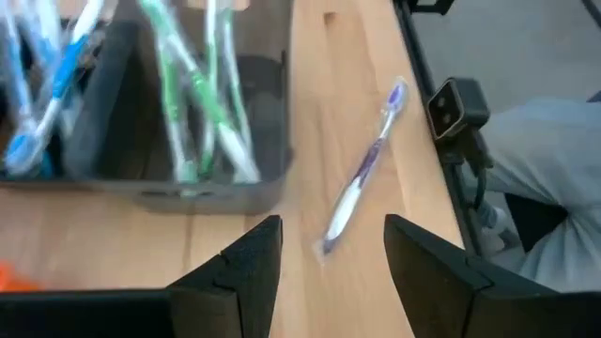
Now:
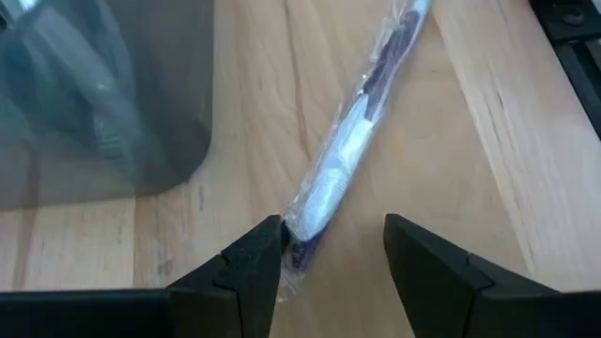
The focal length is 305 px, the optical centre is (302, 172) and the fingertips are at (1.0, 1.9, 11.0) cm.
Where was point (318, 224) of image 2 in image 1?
[338, 231]
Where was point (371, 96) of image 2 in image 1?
[361, 177]
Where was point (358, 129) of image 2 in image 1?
[355, 191]
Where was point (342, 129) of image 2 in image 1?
[349, 188]
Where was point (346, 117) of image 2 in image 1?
[351, 184]
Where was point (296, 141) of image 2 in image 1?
[323, 199]
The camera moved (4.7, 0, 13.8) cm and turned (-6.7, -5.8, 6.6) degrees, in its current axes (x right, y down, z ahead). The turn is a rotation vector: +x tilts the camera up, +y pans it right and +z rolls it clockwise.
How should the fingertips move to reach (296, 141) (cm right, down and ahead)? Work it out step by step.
Match in image 1: (323, 199)
Lens distortion: small
Corrected for the turn = (323, 199) rotated by (6.7, 5.8, -6.6) degrees = (355, 159)
Disparity in x = 355 - 296 = 59 px
Pixels from centre = 355 - 302 = 53 px
Depth = (focal length × move right - pixels from centre × move ahead) / disparity = (305 × 4.7 - 53 × 13.8) / 59 = (1433.5 - 731.4) / 59 = 702.1 / 59 = 11.9 cm
Right of the camera = (x - centre x) × depth / focal length = (296 - 302) × 11.9 / 305 = -0.2 cm
Down from the camera = (y - centre y) × depth / focal length = (141 - 172) × 11.9 / 305 = -1.2 cm
Offset = (right, down, depth) - fingertips = (-0.2, -1.2, 11.9) - (1.0, 1.9, 11.0) = (-1.2, -3.1, 0.9) cm
Between the fingers? no
